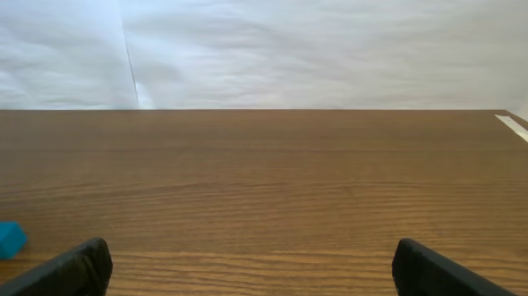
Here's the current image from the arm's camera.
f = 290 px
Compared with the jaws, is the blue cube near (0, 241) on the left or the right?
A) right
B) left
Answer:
B) left
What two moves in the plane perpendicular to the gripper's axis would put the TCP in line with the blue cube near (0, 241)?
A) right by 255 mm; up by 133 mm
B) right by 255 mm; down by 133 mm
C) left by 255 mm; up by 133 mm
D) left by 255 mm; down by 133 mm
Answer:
D) left by 255 mm; down by 133 mm
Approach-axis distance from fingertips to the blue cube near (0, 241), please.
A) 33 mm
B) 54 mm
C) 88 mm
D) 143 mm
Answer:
D) 143 mm
